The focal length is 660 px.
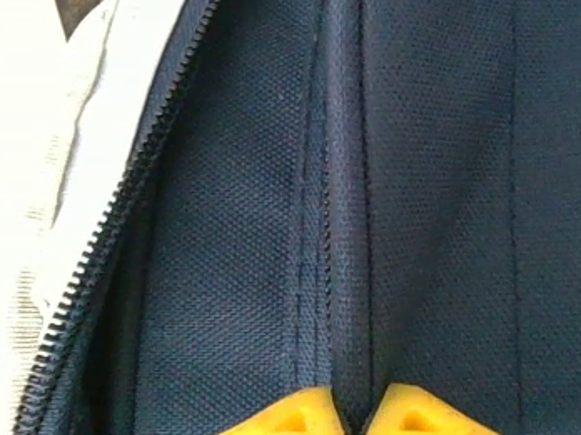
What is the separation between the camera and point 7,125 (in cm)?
70.1

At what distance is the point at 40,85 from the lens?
66.9 cm

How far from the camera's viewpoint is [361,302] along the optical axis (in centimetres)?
9.0

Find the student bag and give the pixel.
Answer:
(520, 105)

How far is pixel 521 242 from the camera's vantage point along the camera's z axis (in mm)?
109

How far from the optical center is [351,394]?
0.087 m

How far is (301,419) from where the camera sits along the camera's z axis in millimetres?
83

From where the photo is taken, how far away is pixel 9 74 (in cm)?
71.2

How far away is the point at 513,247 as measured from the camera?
0.358 ft
